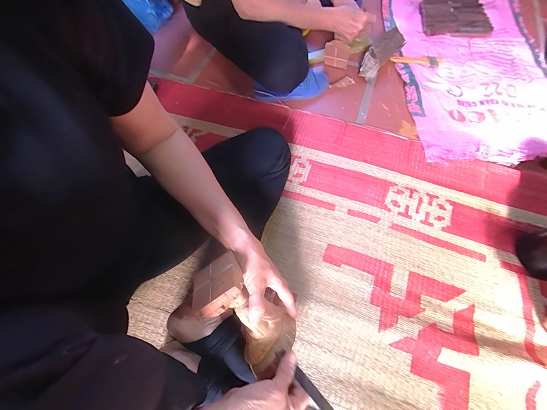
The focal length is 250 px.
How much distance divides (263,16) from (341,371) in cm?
79.6

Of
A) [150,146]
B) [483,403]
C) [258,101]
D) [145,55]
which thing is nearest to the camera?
[145,55]

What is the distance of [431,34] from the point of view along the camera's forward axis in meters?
0.819

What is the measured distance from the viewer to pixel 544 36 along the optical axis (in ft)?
2.794

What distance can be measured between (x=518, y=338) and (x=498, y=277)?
0.360 ft

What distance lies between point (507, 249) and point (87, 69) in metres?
0.748

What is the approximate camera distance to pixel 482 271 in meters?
0.510

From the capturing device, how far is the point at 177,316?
1.353 ft

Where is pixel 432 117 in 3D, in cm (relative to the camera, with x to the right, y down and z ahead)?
(43.8, -24.0, 68.4)

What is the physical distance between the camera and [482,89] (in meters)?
0.697

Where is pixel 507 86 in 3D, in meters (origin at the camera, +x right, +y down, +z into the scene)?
(0.663, -0.336, 0.705)

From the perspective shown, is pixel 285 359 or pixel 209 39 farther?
pixel 209 39

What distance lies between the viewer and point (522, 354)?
434 millimetres

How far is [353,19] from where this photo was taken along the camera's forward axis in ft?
2.160

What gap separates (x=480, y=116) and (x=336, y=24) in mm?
462

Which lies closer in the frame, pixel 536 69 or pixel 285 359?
pixel 285 359

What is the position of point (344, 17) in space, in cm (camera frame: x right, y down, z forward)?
(19.0, -49.6, 66.0)

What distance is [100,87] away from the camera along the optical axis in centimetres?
21.5

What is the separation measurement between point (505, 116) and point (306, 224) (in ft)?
2.041

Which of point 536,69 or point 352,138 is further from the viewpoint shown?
point 536,69

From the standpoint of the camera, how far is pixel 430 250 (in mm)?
529

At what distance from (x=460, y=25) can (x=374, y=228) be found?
0.817m

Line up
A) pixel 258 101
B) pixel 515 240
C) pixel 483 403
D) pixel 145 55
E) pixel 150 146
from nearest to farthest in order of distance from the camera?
pixel 145 55, pixel 150 146, pixel 483 403, pixel 515 240, pixel 258 101
